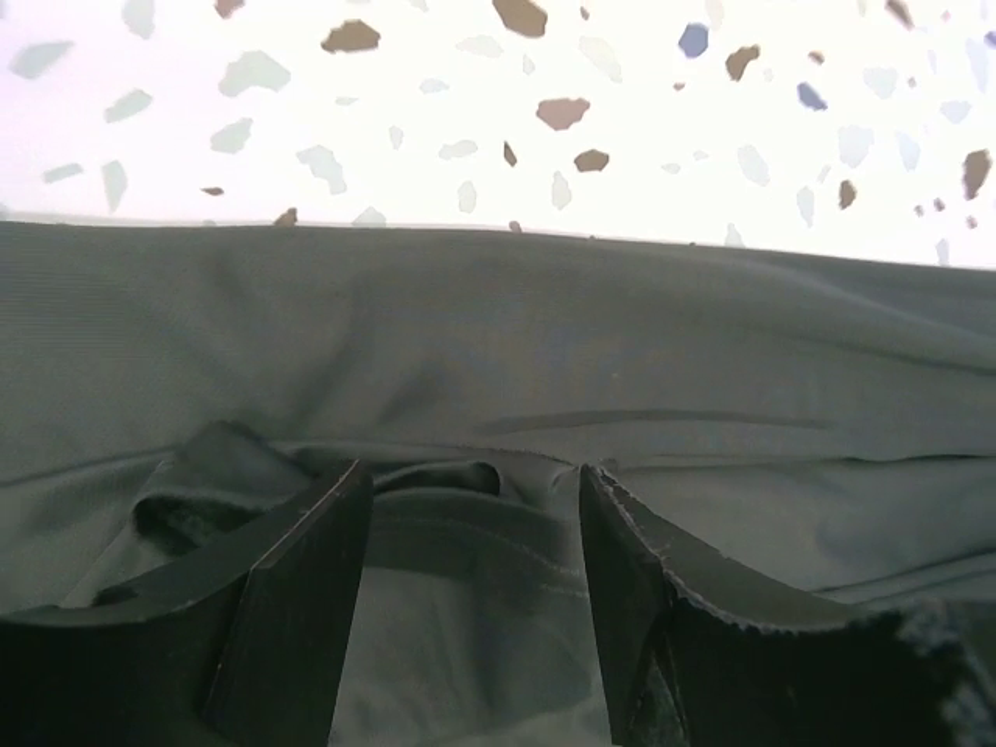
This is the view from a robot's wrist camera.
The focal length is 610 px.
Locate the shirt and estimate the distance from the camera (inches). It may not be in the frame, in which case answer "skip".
(x=469, y=312), 8.2 inches

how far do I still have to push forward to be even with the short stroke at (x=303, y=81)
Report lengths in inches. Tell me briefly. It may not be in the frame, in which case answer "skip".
skip

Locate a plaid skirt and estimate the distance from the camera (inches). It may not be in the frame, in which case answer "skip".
skip

